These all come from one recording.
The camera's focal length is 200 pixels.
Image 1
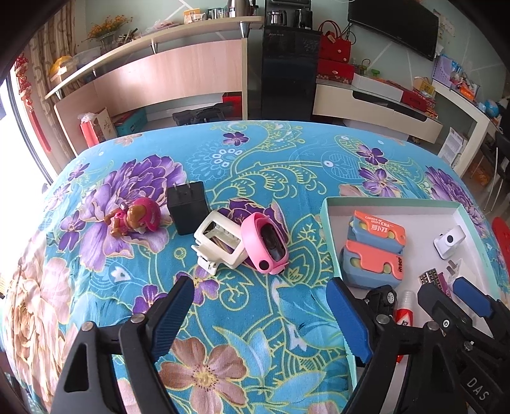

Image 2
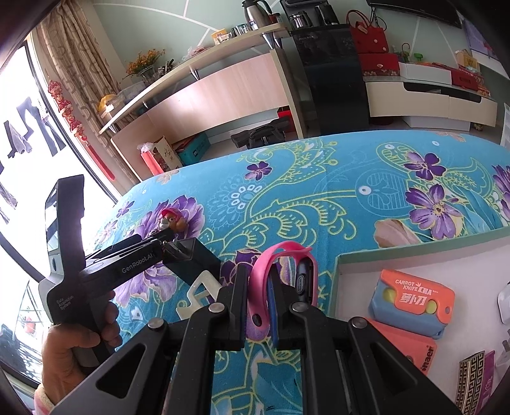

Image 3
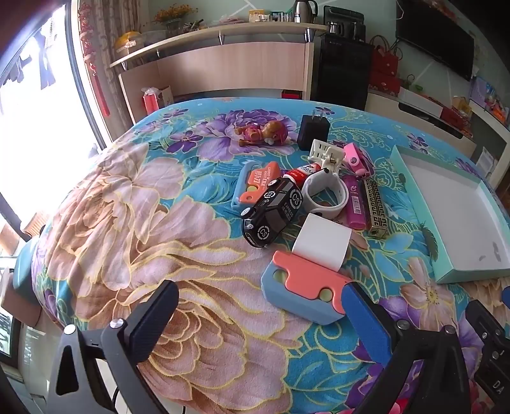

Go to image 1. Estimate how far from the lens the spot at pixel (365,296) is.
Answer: Depth: 6.3 inches.
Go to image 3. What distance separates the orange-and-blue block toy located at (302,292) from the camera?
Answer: That's 5.2 inches.
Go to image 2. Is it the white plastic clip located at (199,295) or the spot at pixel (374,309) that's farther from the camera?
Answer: My answer is the white plastic clip located at (199,295).
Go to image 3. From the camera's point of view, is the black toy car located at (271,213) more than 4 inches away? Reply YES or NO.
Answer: YES.
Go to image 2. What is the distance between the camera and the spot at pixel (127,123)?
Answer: The spot at pixel (127,123) sits about 49.1 inches away.
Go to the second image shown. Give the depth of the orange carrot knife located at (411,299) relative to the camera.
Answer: 3.7 inches from the camera.
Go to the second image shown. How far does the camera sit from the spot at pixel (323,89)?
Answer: Its depth is about 34.3 inches.
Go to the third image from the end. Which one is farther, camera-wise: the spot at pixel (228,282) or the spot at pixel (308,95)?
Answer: The spot at pixel (308,95), it's more distant.
